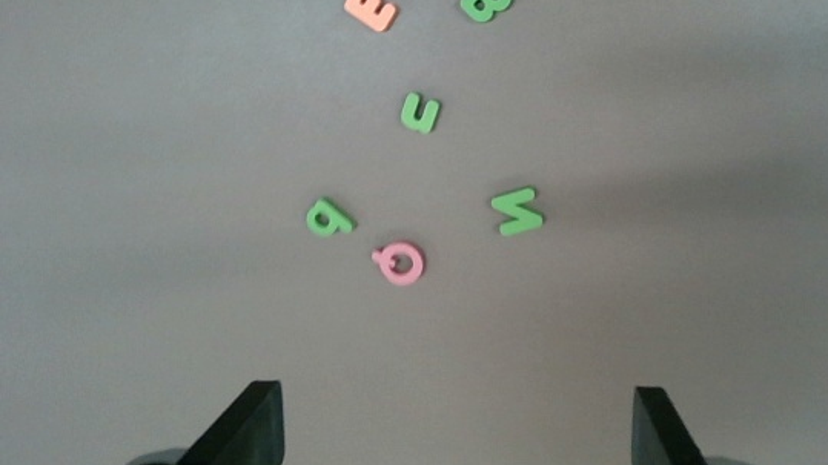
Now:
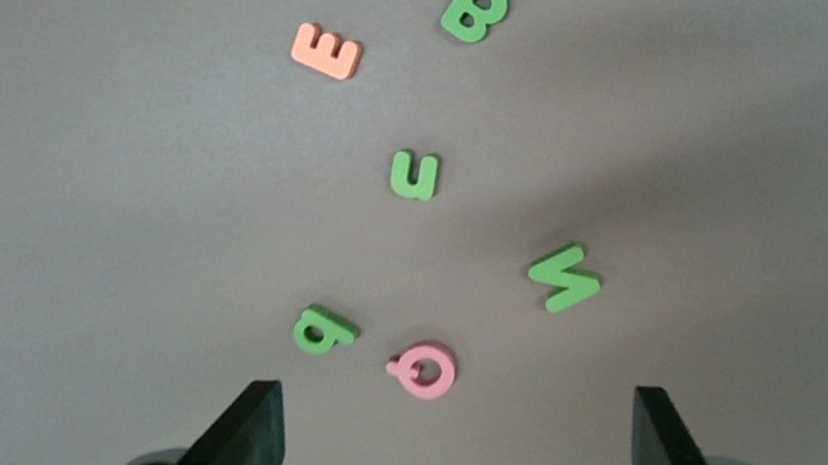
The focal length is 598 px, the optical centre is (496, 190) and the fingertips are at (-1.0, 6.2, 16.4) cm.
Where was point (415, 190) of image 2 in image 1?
[418, 124]
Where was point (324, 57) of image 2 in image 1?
[369, 12]
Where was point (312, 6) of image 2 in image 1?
out of view
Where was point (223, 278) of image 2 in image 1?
[260, 165]
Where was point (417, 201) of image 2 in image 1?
[418, 133]
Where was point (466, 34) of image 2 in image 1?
[477, 15]
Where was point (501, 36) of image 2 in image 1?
[503, 21]
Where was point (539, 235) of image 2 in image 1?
[505, 176]
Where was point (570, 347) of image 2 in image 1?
[513, 264]
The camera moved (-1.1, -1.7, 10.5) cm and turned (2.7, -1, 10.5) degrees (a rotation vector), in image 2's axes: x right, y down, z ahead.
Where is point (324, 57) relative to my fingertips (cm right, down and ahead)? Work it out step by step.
In image 1: (369, 12)
Lens distortion: small, but there's too little parallax to triangulate reliably
Depth by eye ≈ 30.2 cm
Right of the camera = (x − centre x) × depth / focal length = (324 − 496) × 30.2 / 598 = -8.7 cm
Down from the camera = (y − centre y) × depth / focal length = (57 − 190) × 30.2 / 598 = -6.7 cm
Offset = (right, down, depth) − fingertips = (-8.7, -6.7, 30.2) − (-1.0, 6.2, 16.4) = (-7.7, -12.9, 13.8) cm
Would the fingertips close on that exact spot? no
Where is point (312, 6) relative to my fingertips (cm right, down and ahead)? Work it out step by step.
In image 1: out of view, so can't triangulate
Depth by eye ≈ 30.3 cm
Right of the camera = (x − centre x) × depth / focal length = (312 − 496) × 30.3 / 598 = -9.3 cm
Down from the camera = (y − centre y) × depth / focal length = (6 − 190) × 30.3 / 598 = -9.3 cm
Offset = (right, down, depth) − fingertips = (-9.3, -9.3, 30.3) − (-1.0, 6.2, 16.4) = (-8.3, -15.5, 13.9) cm
Would the fingertips close on that exact spot? no
